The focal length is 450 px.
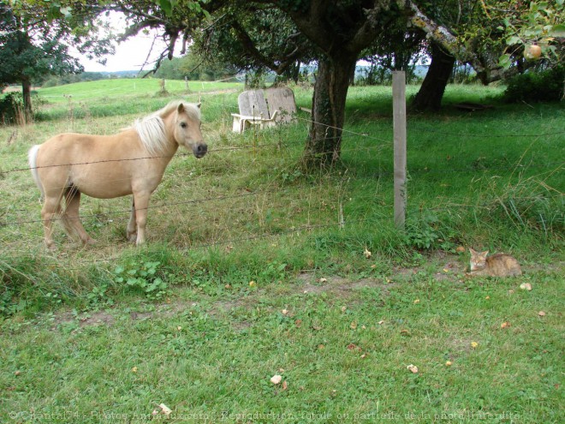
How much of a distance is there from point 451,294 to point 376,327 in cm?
111

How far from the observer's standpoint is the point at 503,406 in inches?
126

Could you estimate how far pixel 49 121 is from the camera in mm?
19359

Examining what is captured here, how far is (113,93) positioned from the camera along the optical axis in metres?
34.3

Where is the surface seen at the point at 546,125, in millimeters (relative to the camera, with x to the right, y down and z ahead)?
(6891, -2256, 11656)

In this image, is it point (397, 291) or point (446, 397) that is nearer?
point (446, 397)

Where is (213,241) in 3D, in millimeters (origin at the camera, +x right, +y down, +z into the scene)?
(-926, 391, 6000)

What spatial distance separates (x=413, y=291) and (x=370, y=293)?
473 mm

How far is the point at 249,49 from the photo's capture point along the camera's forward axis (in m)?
9.39

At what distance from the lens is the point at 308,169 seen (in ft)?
25.8

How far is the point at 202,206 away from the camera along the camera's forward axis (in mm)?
7293

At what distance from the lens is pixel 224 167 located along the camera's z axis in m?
9.12

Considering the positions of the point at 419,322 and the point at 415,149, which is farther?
the point at 415,149

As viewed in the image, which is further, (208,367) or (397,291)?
(397,291)

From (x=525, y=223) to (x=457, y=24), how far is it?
9.51ft

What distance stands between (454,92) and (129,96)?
67.9 feet

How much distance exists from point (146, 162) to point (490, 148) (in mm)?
7227

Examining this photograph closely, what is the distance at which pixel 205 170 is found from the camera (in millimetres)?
9180

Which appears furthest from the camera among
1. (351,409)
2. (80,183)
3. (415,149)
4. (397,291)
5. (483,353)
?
(415,149)

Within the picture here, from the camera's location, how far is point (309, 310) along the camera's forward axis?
4.48 m

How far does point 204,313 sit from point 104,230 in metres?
3.07

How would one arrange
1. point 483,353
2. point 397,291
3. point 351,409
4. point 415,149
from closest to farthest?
point 351,409
point 483,353
point 397,291
point 415,149

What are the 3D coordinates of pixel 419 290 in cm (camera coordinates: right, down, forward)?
(149, 86, 487)
